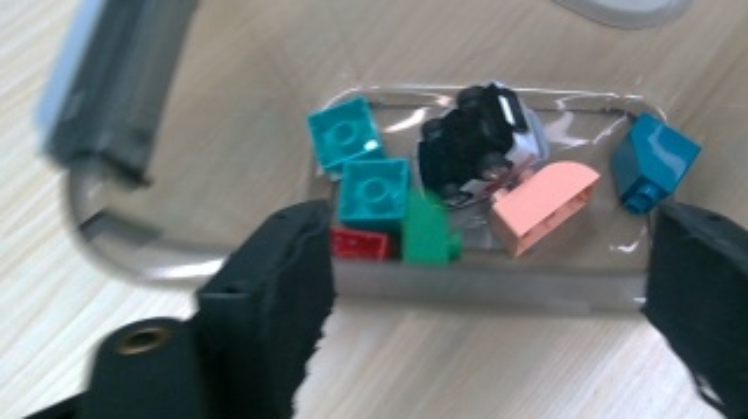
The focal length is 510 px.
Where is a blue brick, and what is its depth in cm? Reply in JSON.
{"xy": [346, 138], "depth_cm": 26.1}
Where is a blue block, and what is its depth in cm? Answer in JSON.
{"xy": [655, 157], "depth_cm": 23.1}
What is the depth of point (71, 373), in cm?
25.0
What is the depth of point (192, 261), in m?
0.129
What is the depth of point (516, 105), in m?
0.224
